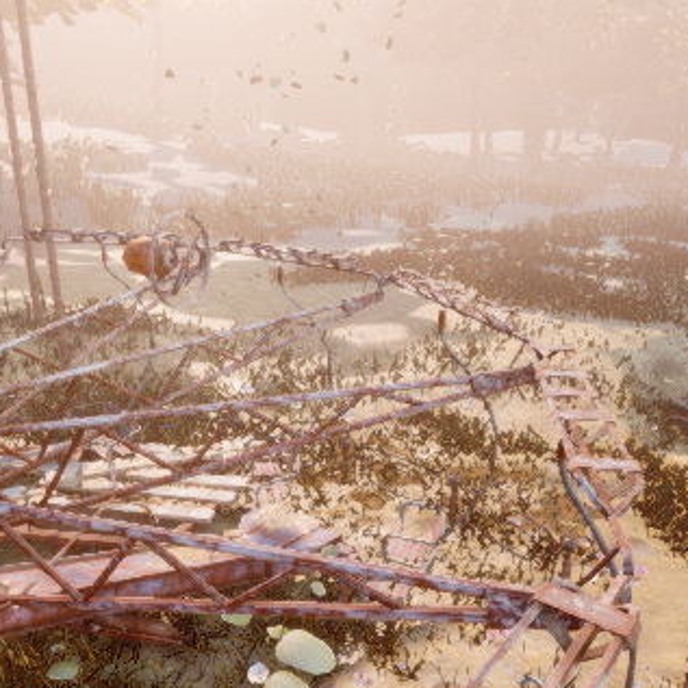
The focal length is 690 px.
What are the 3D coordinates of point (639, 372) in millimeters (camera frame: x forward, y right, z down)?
(14913, 6477, 649)

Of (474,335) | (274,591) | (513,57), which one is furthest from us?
(513,57)

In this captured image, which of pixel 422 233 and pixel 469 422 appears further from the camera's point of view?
pixel 422 233

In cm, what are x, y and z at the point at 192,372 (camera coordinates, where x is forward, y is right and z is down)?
(1494, -321, 64)

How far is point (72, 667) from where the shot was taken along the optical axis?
18.7 feet

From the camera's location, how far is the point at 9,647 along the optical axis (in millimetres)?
7284

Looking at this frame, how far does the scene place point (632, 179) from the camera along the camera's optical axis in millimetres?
74465

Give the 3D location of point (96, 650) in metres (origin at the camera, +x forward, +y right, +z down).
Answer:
(7.29, -2.60, 3.25)

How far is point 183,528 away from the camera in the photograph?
841cm

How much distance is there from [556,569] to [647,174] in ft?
244

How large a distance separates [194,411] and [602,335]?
14643mm

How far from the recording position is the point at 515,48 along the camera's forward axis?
53.9 metres

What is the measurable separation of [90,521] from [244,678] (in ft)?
14.3

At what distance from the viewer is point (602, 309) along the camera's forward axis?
18801 millimetres

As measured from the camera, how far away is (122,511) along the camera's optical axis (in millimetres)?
8017

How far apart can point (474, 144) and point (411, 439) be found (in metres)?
50.7

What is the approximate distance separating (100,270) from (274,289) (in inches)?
257

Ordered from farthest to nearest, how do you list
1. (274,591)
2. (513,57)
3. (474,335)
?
(513,57) → (474,335) → (274,591)

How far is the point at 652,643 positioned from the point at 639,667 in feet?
1.52

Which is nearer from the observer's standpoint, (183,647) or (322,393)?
(322,393)

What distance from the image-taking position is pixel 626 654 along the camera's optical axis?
285 inches

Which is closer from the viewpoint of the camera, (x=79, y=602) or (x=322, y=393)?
(x=79, y=602)

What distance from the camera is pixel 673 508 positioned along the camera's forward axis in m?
9.92
